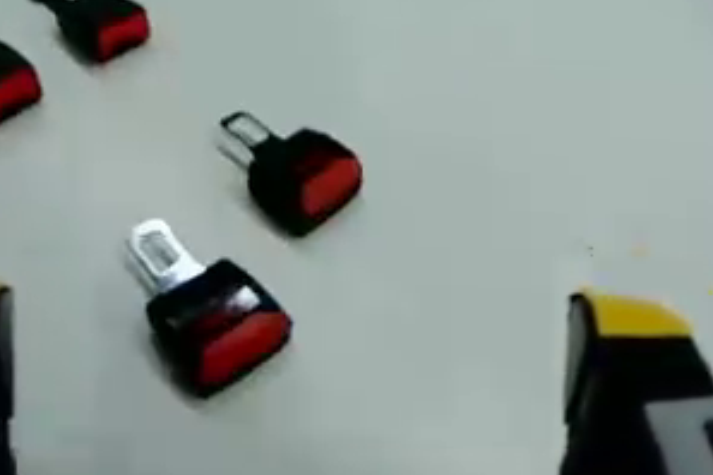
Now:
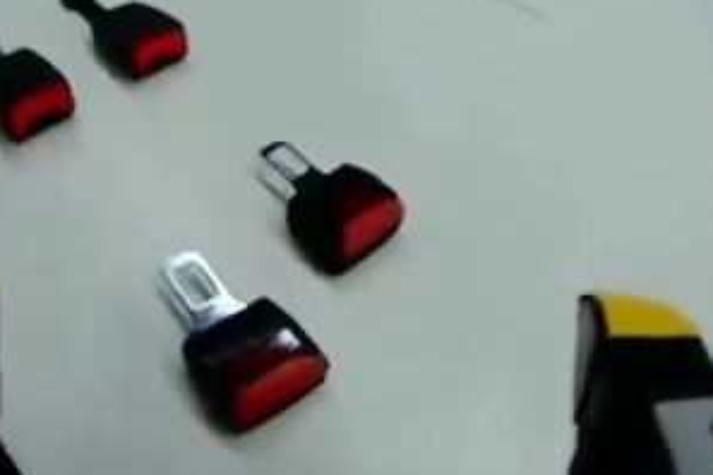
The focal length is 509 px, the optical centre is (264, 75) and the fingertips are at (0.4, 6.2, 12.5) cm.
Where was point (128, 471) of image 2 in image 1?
[98, 438]
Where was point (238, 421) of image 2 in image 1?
[204, 382]
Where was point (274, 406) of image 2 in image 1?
[240, 366]
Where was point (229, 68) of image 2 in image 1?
[192, 47]
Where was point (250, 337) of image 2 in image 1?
[212, 297]
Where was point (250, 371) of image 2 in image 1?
[213, 330]
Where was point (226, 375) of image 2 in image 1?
[190, 336]
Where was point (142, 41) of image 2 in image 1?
[105, 27]
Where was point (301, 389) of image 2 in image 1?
[266, 349]
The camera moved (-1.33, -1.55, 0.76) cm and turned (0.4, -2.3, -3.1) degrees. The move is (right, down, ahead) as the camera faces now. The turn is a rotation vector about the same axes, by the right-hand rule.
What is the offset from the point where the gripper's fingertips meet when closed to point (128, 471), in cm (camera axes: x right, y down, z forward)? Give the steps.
In image 1: (98, 438)
Lens distortion: too large to triangulate
Depth by eye ≈ 15.9 cm
Right of the camera ≈ -5.7 cm
Down from the camera ≈ 16.6 cm
From the fingertips = (right, down, depth) − fingertips = (-5.7, 16.6, 15.9) − (0.4, 6.2, 12.5) = (-6.1, 10.4, 3.4) cm
Is that point where the fingertips would close? no
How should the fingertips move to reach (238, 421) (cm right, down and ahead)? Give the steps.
In image 1: (204, 382)
Lens distortion: too large to triangulate
Depth by eye ≈ 17.2 cm
Right of the camera ≈ -1.0 cm
Down from the camera ≈ 14.1 cm
From the fingertips = (right, down, depth) − fingertips = (-1.0, 14.1, 17.2) − (0.4, 6.2, 12.5) = (-1.4, 7.9, 4.7) cm
Is that point where the fingertips would close? no
